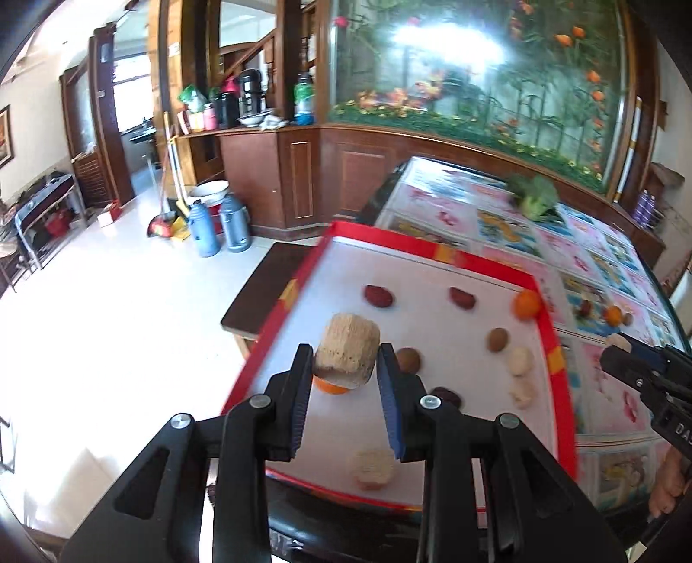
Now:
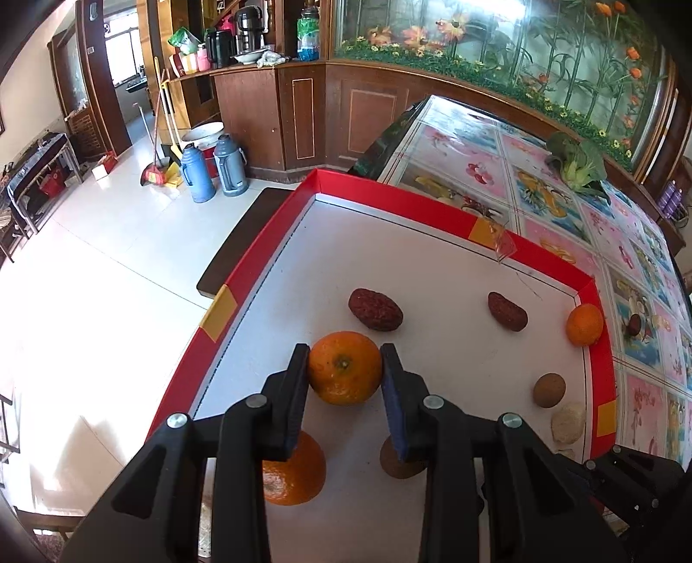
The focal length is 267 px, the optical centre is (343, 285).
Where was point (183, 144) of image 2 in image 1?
[190, 199]
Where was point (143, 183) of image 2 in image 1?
[149, 234]
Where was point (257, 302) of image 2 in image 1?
[307, 296]
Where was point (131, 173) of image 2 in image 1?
[137, 224]
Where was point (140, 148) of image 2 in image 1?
[144, 200]
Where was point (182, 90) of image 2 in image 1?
[189, 147]
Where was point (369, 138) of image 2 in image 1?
[360, 197]
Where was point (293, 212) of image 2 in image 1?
[320, 250]
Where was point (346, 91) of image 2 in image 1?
[339, 153]
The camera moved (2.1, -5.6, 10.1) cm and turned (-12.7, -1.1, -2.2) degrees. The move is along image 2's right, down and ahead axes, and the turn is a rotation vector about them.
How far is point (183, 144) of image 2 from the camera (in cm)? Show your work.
Same point in image 1: (190, 199)
Lens distortion: too large to triangulate
Depth by eye: about 128.2 cm
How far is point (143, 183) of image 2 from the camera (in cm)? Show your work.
Same point in image 1: (149, 234)
Lens distortion: too large to triangulate
Depth by eye: about 152.3 cm
